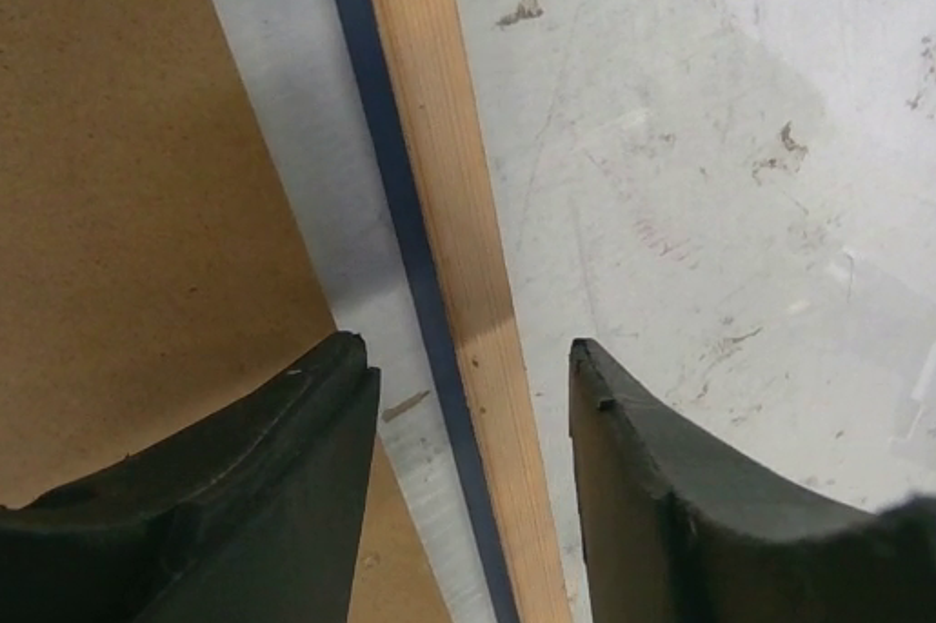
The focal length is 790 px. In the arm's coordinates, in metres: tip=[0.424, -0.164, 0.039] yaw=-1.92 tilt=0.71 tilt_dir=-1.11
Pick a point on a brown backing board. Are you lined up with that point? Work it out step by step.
Brown backing board: pixel (24, 280)
Where the gripper would land, going straight down: (407, 298)
Gap right in the picture ≈ -0.070 m
Gap up in the picture ≈ 0.021 m
Picture right, in the arm's axes = (cos(yaw), sin(yaw)) = (cos(-1.92), sin(-1.92)) = (-0.342, -0.940)
Picture up, in the arm's axes = (-sin(yaw), cos(yaw)) = (0.940, -0.342)
Move = gap right × picture right + gap up × picture up = -0.070 × (-0.342, -0.940) + 0.021 × (0.940, -0.342) = (0.044, 0.059) m
Goal = tip + move = (0.424, -0.164) + (0.044, 0.059) = (0.468, -0.105) m
Length of the move = √(0.044² + 0.059²) = 0.074 m
Lined up (within 0.02 m)? 0.074 ≥ 0.02, so no
